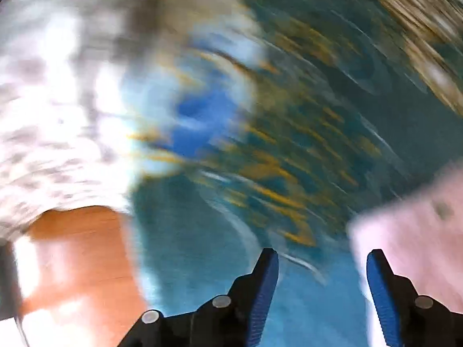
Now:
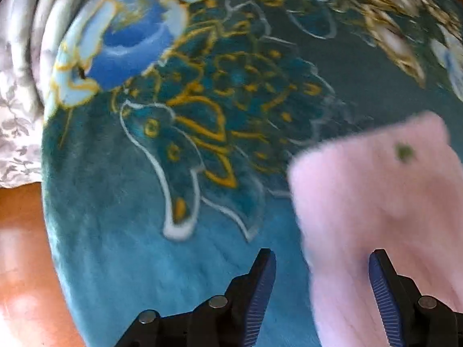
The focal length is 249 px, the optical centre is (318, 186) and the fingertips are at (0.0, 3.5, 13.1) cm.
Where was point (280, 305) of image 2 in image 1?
[341, 329]
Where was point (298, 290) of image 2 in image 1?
[356, 318]
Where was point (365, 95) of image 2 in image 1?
[416, 141]
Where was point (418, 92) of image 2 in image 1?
out of view
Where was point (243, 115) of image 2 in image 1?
[311, 180]
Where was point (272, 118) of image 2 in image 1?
[336, 181]
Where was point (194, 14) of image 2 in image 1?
[254, 79]
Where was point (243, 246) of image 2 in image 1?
[316, 288]
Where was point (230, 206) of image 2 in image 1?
[307, 259]
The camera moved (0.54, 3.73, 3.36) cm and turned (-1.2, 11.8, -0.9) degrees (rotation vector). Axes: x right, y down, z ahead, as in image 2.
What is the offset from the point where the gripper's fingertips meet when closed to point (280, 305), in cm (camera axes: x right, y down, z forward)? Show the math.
Match in image 1: (341, 329)
Lens distortion: too large to triangulate
Depth by eye ~ 14.4 cm
Right of the camera ~ -2.4 cm
Down from the camera ~ 7.6 cm
From the fingertips = (right, down, depth) - fingertips = (-2.4, 7.6, 14.4) - (0.0, 3.5, 13.1) = (-2.4, 4.1, 1.3) cm
Between the fingers? no
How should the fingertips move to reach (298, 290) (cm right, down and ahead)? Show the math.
Match in image 1: (356, 318)
Lens distortion: too large to triangulate
Depth by eye ~ 15.3 cm
Right of the camera ~ -1.3 cm
Down from the camera ~ 6.8 cm
From the fingertips = (right, down, depth) - fingertips = (-1.3, 6.8, 15.3) - (0.0, 3.5, 13.1) = (-1.3, 3.3, 2.2) cm
Between the fingers? no
